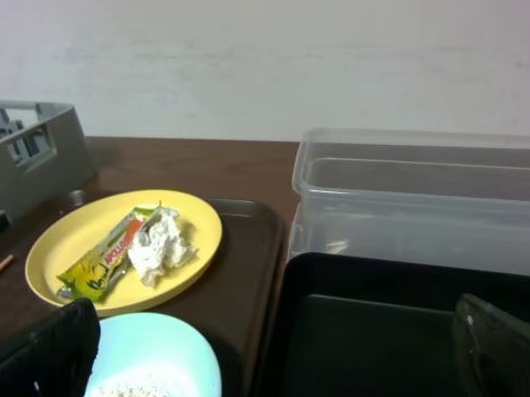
### if the hand moves 0.1m straight ahead, does it still fall short of the snack wrapper located at (85, 277)
A) No
B) Yes
B

### How long is a straight line from the fingertips to the black tray located at (361, 344)?
A) 0.141m
B) 0.211m
B

### left or right for the snack wrapper located at (85, 277)
A) right
B) left
B

### Is the pale yellow plate located at (73, 236) right of the gripper or left of it?
A) right
B) left
B

### Along the approach direction, how far is the pale yellow plate located at (73, 236) past the fingertips?
A) 0.262m
B) 0.484m
A

